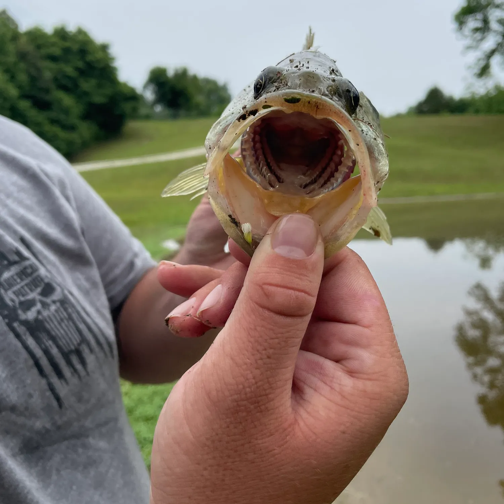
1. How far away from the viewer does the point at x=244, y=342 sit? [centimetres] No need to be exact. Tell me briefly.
The camera is 21 cm from the point at x=244, y=342.
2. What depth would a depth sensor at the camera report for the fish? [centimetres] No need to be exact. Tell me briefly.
25 cm, roughly.
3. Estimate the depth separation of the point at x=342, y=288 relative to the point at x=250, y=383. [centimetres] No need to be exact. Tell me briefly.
The point at x=342, y=288 is farther by 4 cm.
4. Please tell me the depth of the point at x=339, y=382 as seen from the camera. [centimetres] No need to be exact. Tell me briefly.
The point at x=339, y=382 sits about 22 cm away.
